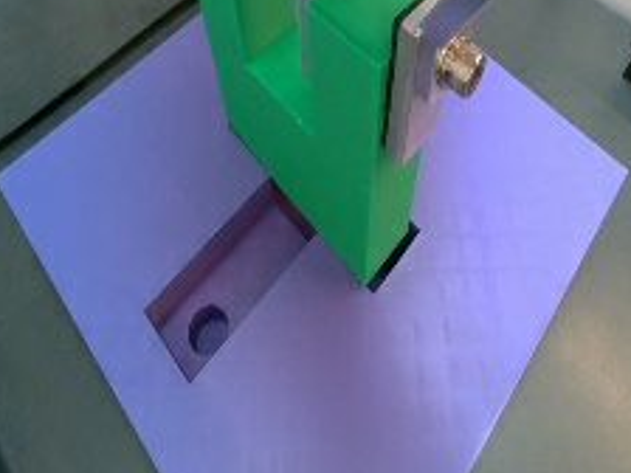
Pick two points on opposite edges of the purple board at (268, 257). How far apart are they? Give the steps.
Actual span ≈ 24.4 cm
Edge pixels: (45, 138), (514, 390)
Apparent span = √((514 - 45)² + (390 - 138)²) = 532 px
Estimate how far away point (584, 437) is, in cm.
22.5
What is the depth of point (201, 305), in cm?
21.6
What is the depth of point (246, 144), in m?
0.227
